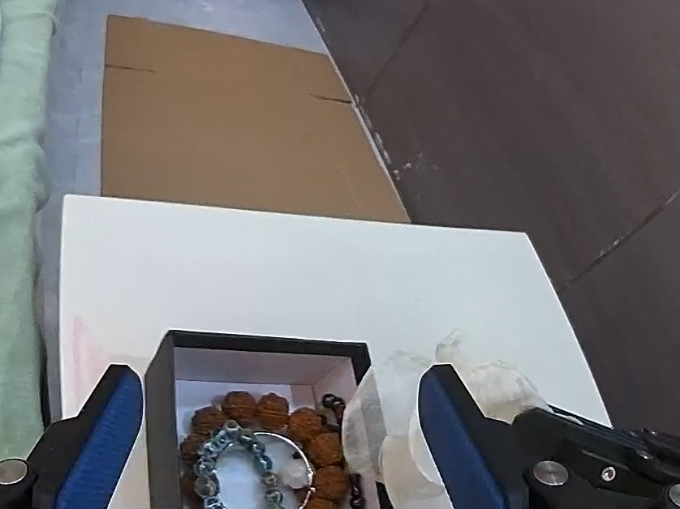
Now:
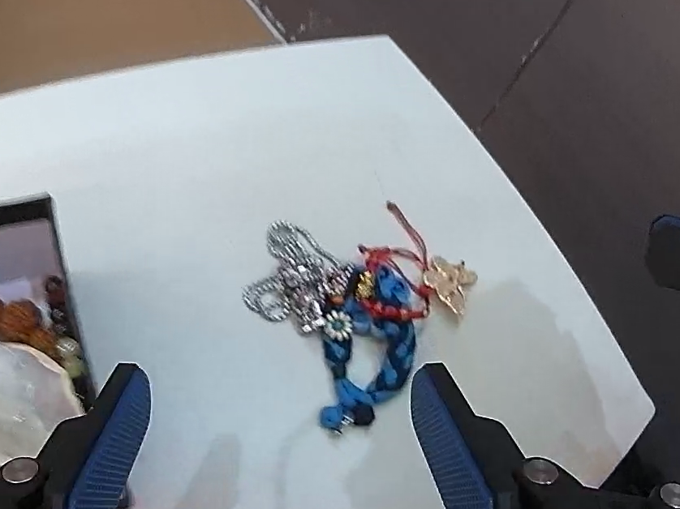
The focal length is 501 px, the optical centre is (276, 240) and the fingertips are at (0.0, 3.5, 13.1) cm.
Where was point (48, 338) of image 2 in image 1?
[327, 446]
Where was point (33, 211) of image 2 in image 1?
[347, 352]
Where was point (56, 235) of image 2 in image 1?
[358, 372]
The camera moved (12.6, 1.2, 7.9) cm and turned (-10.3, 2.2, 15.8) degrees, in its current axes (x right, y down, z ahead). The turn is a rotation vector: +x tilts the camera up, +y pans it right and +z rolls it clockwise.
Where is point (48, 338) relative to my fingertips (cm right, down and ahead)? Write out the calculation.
Match in image 1: (327, 446)
Lens distortion: too large to triangulate
Estimated depth ~ 17.3 cm
Right of the camera ~ -8.7 cm
Down from the camera ~ 3.7 cm
Offset = (right, down, depth) - fingertips = (-8.7, 3.7, 17.3) - (0.0, 3.5, 13.1) = (-8.7, 0.2, 4.2) cm
Would the fingertips close on that exact spot? no
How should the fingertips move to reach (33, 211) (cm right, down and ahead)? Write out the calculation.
Match in image 1: (347, 352)
Lens distortion: too large to triangulate
Estimated depth ~ 17.4 cm
Right of the camera ~ -9.2 cm
Down from the camera ~ -1.1 cm
Offset = (right, down, depth) - fingertips = (-9.2, -1.1, 17.4) - (0.0, 3.5, 13.1) = (-9.2, -4.6, 4.3) cm
Would the fingertips close on that exact spot? no
